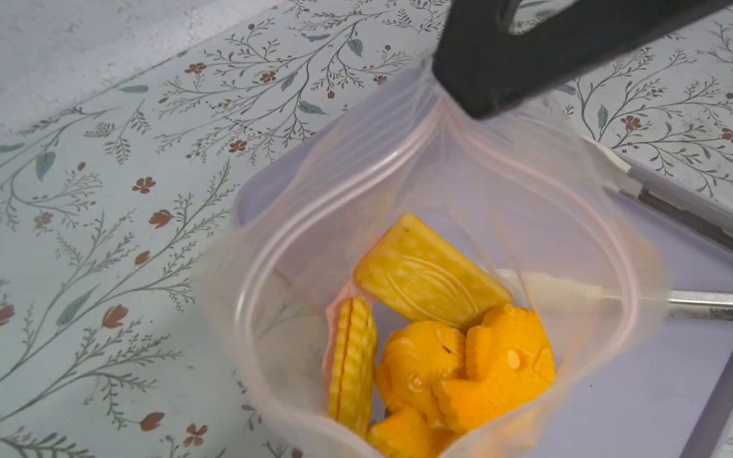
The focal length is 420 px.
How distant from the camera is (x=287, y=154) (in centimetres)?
31.7

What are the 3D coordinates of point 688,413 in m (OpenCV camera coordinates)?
(0.158, 0.085, 0.181)

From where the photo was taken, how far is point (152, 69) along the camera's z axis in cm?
43.9

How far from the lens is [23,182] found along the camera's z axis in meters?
0.360

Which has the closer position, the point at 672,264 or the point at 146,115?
the point at 672,264

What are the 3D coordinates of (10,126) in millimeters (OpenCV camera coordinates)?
(-304, -81, 418)

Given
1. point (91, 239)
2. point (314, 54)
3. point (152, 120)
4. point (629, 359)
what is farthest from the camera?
point (314, 54)

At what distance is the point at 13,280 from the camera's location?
0.988 ft

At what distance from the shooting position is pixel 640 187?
271 millimetres

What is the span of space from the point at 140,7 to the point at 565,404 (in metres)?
0.490

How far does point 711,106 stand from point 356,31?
0.324 m

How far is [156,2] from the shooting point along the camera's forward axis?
460mm

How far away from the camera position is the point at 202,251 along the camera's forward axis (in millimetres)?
294

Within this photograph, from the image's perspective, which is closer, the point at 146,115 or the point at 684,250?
the point at 684,250

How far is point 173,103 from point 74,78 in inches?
4.32

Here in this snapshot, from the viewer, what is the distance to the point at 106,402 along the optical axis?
0.239m

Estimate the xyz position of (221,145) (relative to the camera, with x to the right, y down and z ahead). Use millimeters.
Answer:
(-111, -60, 358)

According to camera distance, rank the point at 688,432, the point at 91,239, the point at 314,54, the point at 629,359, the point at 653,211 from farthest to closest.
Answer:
the point at 314,54, the point at 91,239, the point at 653,211, the point at 629,359, the point at 688,432

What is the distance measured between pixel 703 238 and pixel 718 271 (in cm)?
2.3

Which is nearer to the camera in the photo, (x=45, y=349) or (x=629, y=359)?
(x=629, y=359)

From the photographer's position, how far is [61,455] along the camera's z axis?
225mm

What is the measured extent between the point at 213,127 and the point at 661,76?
38.0cm

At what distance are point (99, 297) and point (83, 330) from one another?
21 mm
